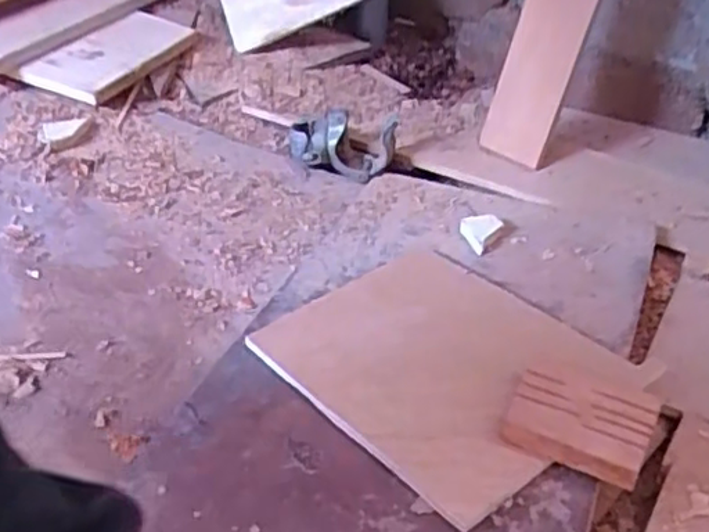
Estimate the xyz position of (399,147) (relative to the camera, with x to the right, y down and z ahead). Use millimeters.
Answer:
(56, -147, 992)

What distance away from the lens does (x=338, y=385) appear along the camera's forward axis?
65.5 cm

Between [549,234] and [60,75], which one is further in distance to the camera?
[60,75]

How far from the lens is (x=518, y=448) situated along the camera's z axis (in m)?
0.589

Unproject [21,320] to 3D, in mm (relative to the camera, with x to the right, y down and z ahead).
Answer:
(-311, 51, 734)

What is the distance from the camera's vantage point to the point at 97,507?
1.141 ft

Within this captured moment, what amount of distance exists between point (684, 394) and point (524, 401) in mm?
160

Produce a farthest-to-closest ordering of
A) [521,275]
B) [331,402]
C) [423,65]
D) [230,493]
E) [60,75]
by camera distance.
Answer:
[423,65] > [60,75] > [521,275] > [331,402] > [230,493]

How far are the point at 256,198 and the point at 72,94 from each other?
31.5 cm

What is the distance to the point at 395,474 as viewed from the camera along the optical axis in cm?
58.4

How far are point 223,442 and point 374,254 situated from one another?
0.290 m

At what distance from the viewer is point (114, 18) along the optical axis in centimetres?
115.4

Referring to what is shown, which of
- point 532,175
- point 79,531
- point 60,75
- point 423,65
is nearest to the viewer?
point 79,531

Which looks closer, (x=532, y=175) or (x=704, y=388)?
(x=704, y=388)

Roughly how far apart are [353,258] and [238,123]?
0.341 metres

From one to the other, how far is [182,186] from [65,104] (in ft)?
0.770

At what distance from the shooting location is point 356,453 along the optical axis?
0.604 meters

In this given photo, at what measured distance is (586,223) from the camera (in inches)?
34.98

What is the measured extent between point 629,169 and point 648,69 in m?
0.231

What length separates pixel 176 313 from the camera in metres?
0.745

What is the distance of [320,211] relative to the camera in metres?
0.904

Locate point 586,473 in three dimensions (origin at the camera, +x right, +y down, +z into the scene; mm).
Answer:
(166, 148, 578)
